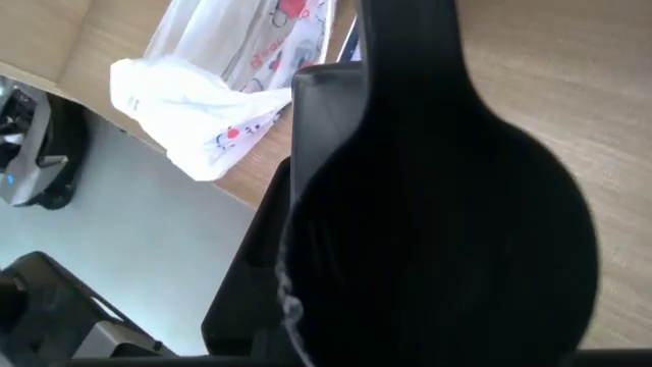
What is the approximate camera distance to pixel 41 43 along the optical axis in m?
0.58

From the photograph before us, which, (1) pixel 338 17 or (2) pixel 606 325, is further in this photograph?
(1) pixel 338 17

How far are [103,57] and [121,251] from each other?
1135 mm

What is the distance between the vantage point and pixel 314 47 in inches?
15.47

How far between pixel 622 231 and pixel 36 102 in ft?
6.73

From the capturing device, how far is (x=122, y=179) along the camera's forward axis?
4.962 ft

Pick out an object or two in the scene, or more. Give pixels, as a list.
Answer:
- dark box [326,112]

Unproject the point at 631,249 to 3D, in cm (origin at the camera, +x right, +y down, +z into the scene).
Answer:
(24.6, 5.4, 26.8)

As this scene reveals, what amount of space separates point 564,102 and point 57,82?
0.76m

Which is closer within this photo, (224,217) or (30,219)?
(224,217)

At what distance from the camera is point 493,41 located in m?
0.34

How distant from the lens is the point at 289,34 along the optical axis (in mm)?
415

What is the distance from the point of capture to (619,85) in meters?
0.29

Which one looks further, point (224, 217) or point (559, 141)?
point (224, 217)

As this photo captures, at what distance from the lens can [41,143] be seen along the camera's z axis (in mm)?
1465

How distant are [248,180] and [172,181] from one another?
3.727ft

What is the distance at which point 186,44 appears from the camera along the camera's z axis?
1.325 ft

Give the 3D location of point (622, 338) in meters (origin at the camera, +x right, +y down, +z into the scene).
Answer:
(0.231, 0.122, 0.259)
